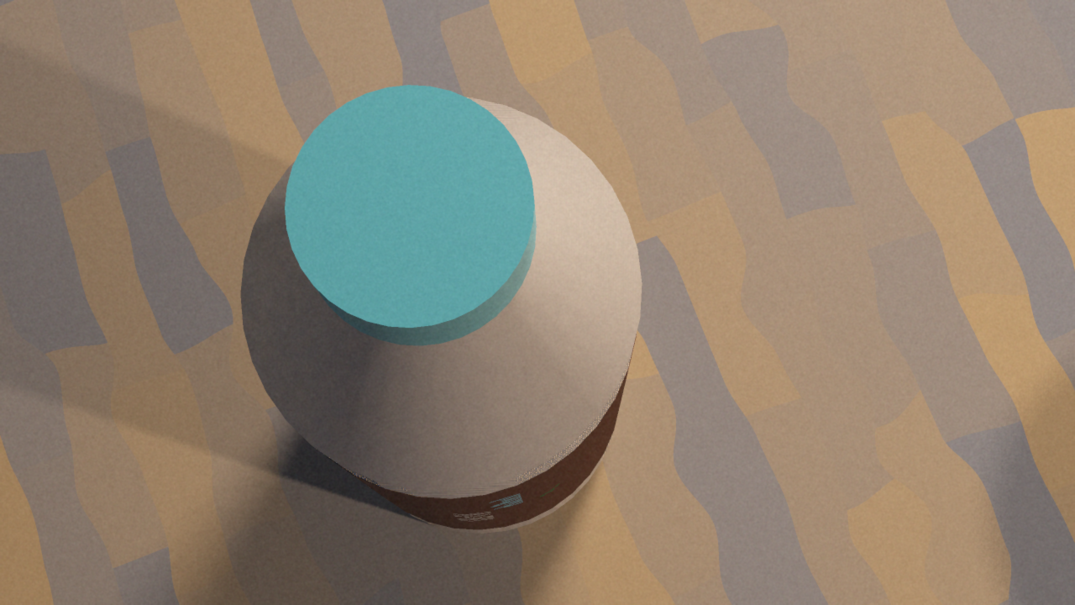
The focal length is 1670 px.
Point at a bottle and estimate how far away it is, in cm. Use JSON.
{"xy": [446, 305], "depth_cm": 19.7}
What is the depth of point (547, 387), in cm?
23.3
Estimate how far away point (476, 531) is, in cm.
35.1
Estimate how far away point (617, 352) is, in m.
0.244
